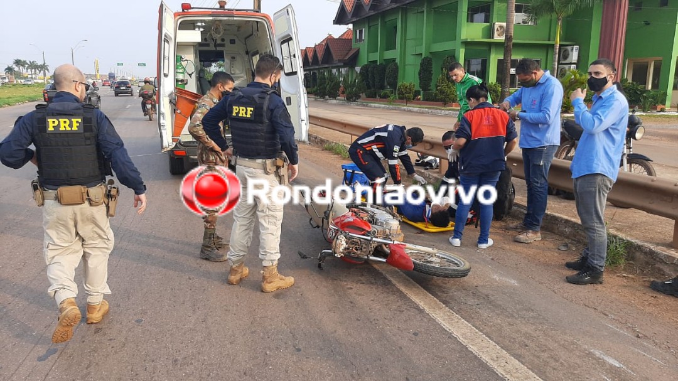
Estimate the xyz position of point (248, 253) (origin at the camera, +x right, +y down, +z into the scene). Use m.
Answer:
(-0.93, 0.65, 5.06)

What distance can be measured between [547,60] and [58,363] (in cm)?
3239

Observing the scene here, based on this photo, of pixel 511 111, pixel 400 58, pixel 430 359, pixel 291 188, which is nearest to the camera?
pixel 430 359

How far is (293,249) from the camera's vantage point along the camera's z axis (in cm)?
513

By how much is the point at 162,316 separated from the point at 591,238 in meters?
3.56

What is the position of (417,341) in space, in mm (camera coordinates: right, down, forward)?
(522, 998, 3260)

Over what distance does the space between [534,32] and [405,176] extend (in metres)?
25.5

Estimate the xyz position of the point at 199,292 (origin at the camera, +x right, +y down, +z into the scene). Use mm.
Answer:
(-1146, 835, 4039)

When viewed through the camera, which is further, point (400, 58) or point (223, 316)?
point (400, 58)

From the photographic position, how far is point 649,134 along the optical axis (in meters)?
16.0

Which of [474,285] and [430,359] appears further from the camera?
[474,285]

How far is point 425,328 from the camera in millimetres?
3432

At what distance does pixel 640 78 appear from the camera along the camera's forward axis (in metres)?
27.8

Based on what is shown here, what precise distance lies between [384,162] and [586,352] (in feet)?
22.7

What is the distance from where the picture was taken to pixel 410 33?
34531mm

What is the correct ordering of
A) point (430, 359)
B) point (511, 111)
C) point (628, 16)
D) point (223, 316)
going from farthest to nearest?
point (628, 16) > point (511, 111) > point (223, 316) > point (430, 359)

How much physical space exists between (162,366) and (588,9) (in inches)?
1246

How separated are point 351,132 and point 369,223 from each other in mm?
7202

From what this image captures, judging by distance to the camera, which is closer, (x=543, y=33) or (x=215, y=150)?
(x=215, y=150)

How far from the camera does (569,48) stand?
28.4 m

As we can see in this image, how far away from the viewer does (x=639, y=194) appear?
15.8 feet

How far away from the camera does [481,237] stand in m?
5.22

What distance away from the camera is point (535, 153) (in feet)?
17.6
